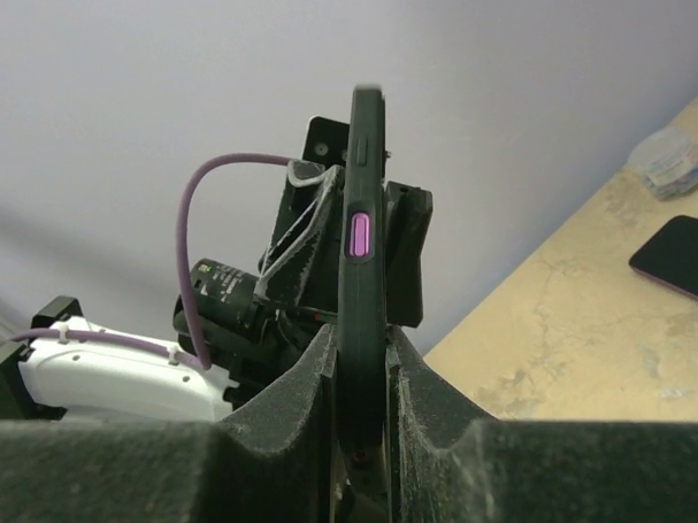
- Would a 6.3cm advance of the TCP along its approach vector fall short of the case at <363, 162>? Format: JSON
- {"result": false}
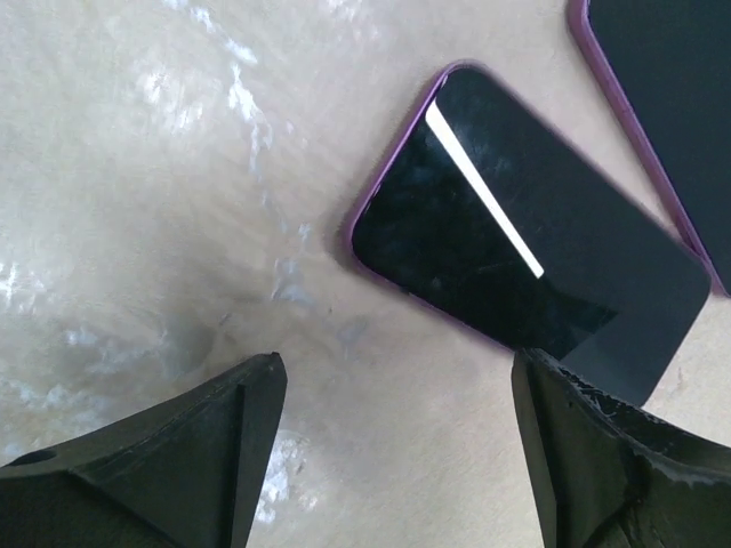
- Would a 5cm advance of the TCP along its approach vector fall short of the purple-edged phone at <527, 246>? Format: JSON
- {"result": false}
